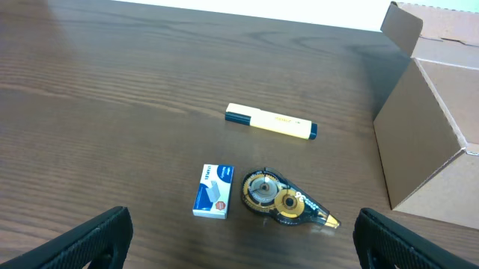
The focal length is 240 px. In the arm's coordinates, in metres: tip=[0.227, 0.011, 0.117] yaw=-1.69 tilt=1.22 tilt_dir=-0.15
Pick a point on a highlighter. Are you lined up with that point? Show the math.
Highlighter: at (296, 127)
Spot straight below the gripper: below the picture
Offset right in the picture ≈ 0.078 m
Offset up in the picture ≈ 0.173 m
Picture right, in the arm's axes = (cos(yaw), sin(yaw)) = (cos(-1.69), sin(-1.69)) = (-0.119, -0.993)
Picture up, in the arm's axes = (-sin(yaw), cos(yaw)) = (0.993, -0.119)
Move = offset right × picture right + offset up × picture up = 0.078 × (-0.119, -0.993) + 0.173 × (0.993, -0.119) = (0.163, -0.098) m
Goal = tip + move = (0.227, 0.011) + (0.163, -0.098) = (0.390, -0.087) m
Distance to move = √(0.163² + (-0.098)²) = 0.190 m
Lined up (within 0.02 m)? 0.190 ≥ 0.02, so no
